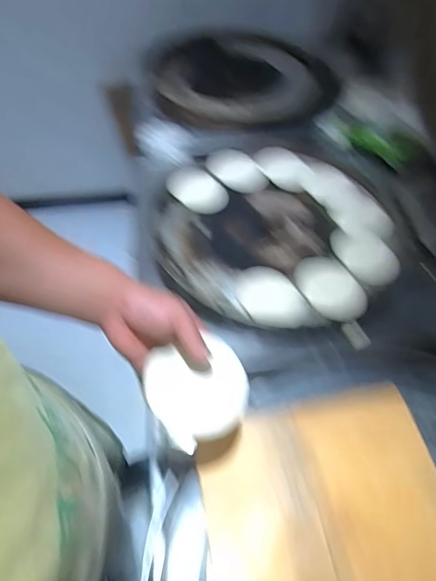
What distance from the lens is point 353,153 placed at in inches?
42.06

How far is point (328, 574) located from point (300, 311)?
16.25 inches

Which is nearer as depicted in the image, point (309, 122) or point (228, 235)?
point (228, 235)

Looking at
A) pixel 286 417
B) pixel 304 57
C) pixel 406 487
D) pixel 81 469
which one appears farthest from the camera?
pixel 304 57

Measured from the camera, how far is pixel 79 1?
1223 mm

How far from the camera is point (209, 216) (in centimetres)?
91.7

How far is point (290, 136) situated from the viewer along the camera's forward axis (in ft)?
3.571

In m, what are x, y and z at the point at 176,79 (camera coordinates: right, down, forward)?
(-0.112, -0.570, 1.178)

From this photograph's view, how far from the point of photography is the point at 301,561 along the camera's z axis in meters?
0.489

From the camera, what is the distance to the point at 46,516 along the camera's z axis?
1.057ft

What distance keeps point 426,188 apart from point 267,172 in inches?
13.19

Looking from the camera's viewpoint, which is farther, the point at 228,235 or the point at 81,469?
the point at 228,235

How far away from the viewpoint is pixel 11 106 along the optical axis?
1657 millimetres

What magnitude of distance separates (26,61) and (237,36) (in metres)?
0.773

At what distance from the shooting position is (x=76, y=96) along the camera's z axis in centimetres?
156.0

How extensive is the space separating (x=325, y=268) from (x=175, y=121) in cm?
58.3

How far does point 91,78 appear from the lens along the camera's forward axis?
147.4 centimetres

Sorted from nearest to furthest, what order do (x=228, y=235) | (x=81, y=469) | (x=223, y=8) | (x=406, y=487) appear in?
(x=81, y=469)
(x=406, y=487)
(x=228, y=235)
(x=223, y=8)

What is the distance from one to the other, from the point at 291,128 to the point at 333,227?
33.7 cm

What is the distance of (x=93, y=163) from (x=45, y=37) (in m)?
0.457

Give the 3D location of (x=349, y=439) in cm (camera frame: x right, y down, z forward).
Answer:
(16.6, 18.9, 55.3)

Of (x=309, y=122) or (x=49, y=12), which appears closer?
(x=309, y=122)

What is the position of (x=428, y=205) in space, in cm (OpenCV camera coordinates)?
(42.4, -17.0, 88.0)
